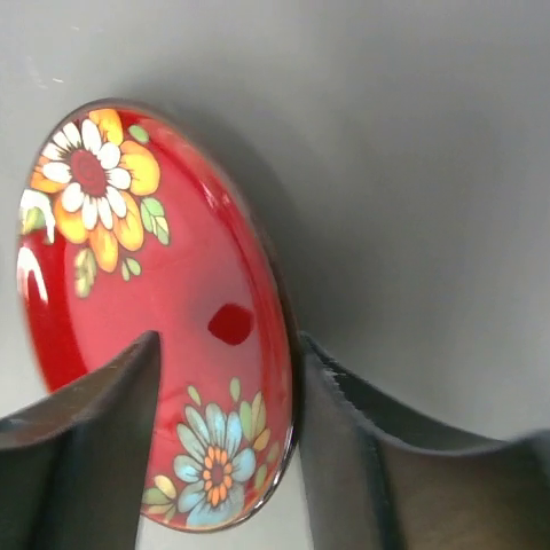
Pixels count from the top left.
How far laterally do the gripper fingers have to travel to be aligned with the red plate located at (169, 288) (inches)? 0.8 inches left.
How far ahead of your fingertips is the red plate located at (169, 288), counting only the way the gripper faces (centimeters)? Around 2.2 centimeters.
